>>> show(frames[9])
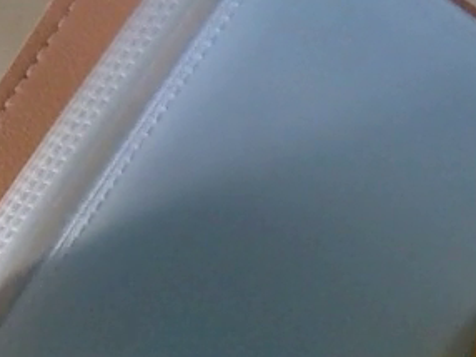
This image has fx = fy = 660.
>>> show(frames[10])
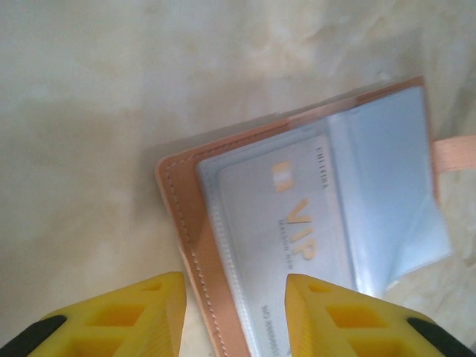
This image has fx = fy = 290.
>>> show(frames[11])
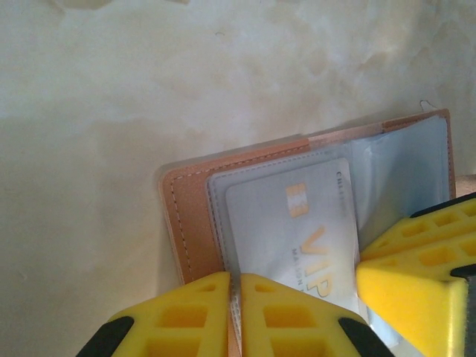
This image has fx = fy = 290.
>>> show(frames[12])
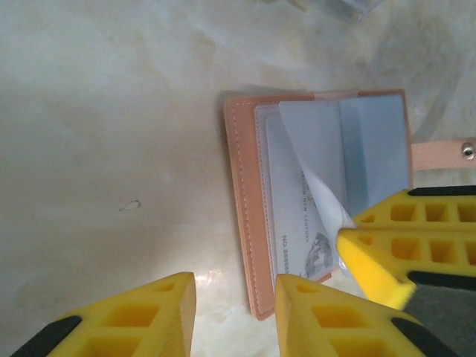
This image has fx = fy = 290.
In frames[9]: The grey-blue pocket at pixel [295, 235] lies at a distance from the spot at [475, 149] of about 3 centimeters.
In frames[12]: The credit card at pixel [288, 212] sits 15 centimeters from the camera.
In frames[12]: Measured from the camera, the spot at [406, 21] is 22 centimeters away.
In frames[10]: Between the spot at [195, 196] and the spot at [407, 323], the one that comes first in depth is the spot at [407, 323].
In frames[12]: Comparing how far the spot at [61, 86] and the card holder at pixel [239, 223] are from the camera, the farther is the card holder at pixel [239, 223].
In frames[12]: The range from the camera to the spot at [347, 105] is 17 centimeters.
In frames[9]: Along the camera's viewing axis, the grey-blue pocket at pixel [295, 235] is 9 centimeters out.
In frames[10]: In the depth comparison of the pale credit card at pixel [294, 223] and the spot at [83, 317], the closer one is the spot at [83, 317].
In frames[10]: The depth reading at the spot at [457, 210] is 20 centimeters.
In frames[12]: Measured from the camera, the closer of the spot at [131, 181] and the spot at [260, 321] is the spot at [131, 181].
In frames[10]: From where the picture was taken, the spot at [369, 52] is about 15 centimeters away.
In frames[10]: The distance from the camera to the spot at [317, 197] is 12 centimeters.
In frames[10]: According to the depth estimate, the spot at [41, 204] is 9 centimeters from the camera.
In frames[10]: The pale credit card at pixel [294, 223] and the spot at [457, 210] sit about 15 centimeters from each other.
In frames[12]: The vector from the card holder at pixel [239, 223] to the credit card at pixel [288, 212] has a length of 3 centimeters.
